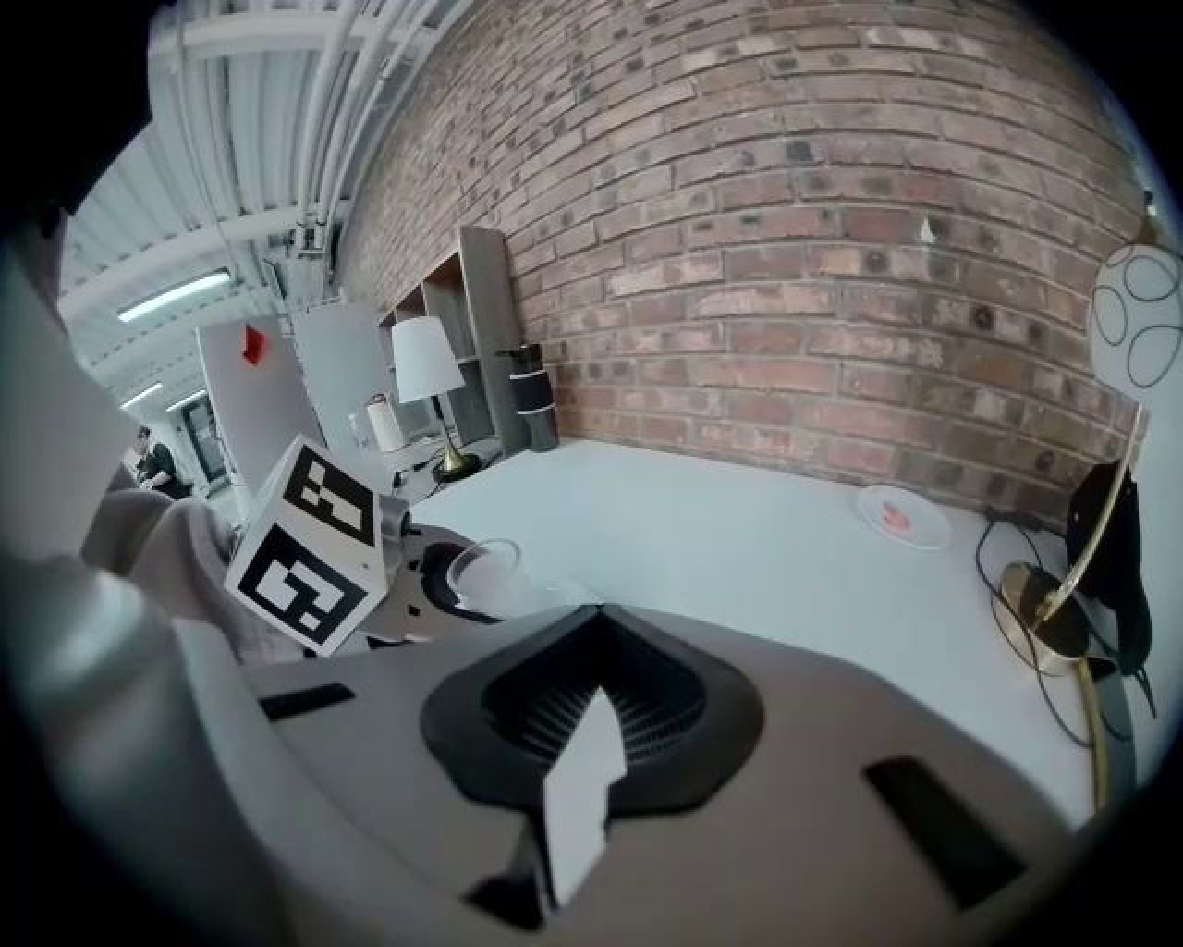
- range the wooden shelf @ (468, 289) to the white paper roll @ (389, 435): 703 mm
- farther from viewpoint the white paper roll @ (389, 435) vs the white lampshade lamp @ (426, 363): The white paper roll
